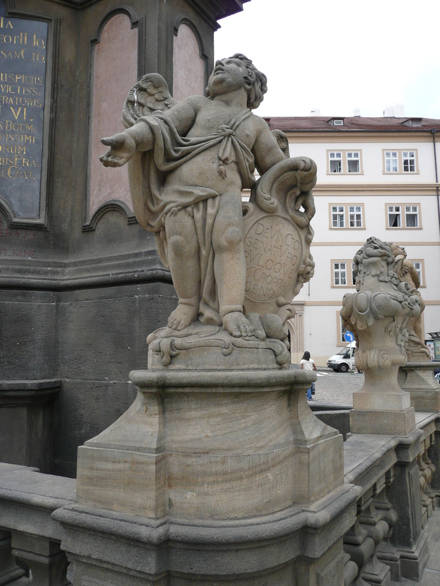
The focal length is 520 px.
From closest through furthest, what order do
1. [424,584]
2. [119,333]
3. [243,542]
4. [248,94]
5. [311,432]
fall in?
[243,542] < [311,432] < [248,94] < [424,584] < [119,333]

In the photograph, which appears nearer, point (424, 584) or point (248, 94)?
point (248, 94)

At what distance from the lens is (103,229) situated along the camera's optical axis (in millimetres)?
4911

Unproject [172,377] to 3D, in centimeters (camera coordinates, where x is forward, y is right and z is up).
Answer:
(211, -19, -34)

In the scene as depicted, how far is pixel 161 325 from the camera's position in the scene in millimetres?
4227

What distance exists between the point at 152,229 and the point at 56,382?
2.52m

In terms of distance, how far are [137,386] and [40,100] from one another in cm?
396

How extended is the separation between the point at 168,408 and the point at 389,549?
233cm

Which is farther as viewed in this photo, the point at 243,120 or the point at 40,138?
the point at 40,138

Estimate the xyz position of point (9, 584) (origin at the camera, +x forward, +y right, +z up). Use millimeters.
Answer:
(2433, -981, -1360)

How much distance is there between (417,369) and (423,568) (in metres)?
2.14

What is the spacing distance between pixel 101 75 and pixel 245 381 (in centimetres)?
413

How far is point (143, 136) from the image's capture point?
234 centimetres

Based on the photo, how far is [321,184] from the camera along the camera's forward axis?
1183 inches

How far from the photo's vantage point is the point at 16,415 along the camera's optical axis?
14.6ft

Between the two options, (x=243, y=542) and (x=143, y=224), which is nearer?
(x=243, y=542)

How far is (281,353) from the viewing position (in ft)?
7.90

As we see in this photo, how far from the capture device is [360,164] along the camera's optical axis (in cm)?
3050

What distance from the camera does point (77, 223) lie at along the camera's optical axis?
200 inches

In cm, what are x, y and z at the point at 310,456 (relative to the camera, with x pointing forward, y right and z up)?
(224, 39, -70)

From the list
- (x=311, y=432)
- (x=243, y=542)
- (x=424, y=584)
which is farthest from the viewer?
(x=424, y=584)

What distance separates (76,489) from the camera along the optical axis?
7.22ft

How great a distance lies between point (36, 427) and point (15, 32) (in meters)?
3.78
